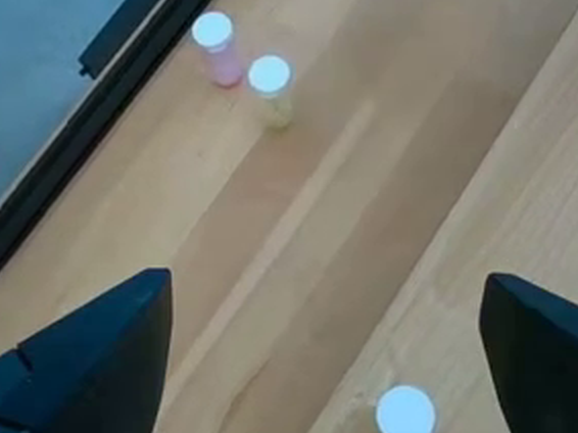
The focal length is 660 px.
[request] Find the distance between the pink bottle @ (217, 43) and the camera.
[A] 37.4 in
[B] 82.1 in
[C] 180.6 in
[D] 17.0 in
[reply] D
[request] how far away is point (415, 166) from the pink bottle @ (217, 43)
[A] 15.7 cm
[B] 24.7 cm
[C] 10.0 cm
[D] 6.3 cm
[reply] A
